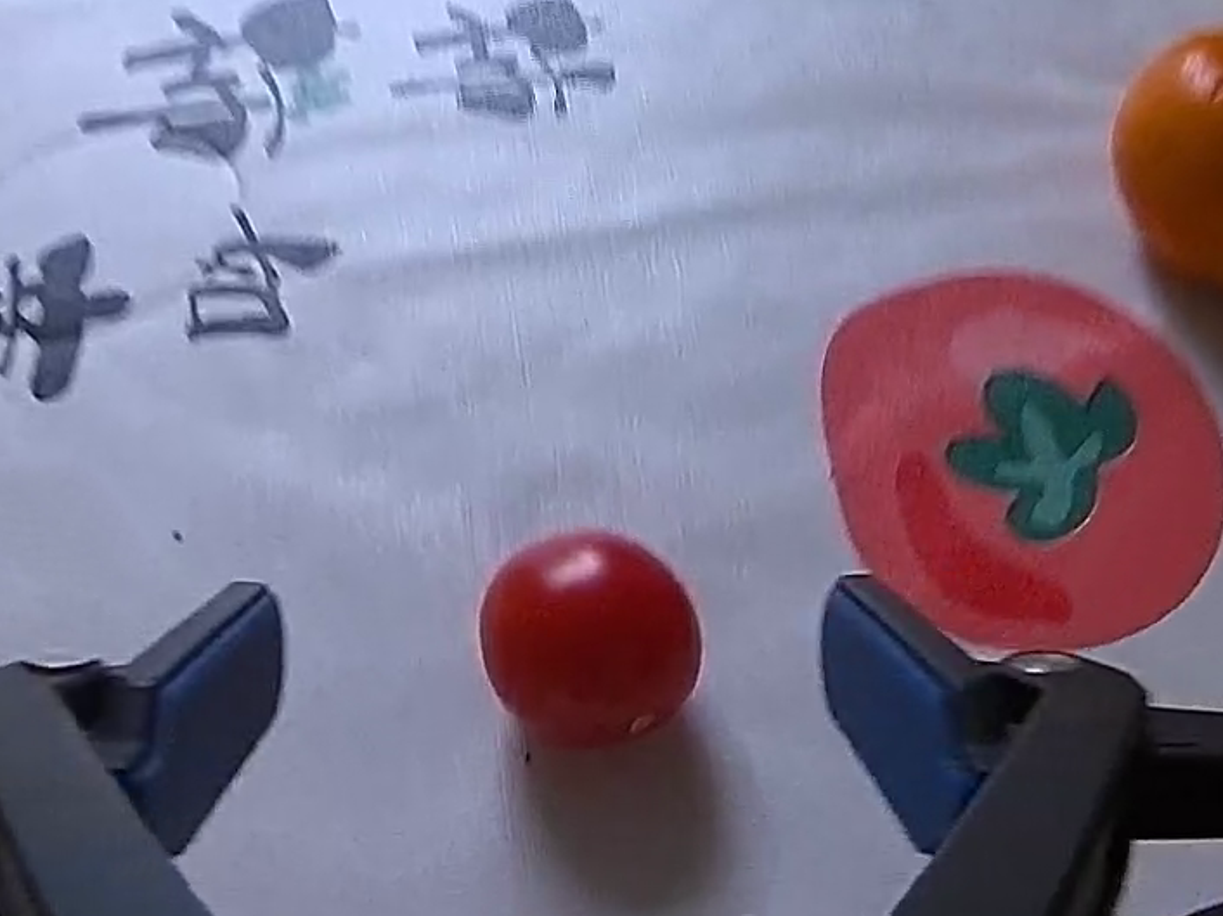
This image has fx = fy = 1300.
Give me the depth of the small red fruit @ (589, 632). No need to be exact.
0.18 meters.

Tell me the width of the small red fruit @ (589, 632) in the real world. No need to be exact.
0.03 meters.

